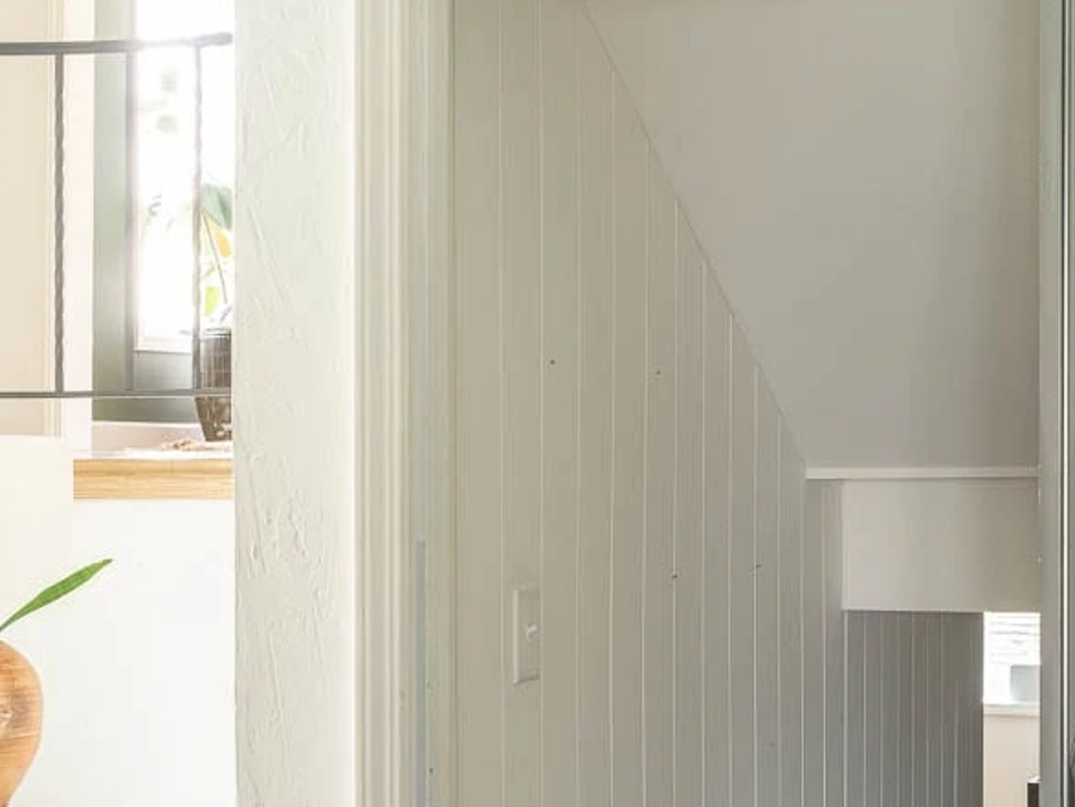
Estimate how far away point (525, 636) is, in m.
2.582
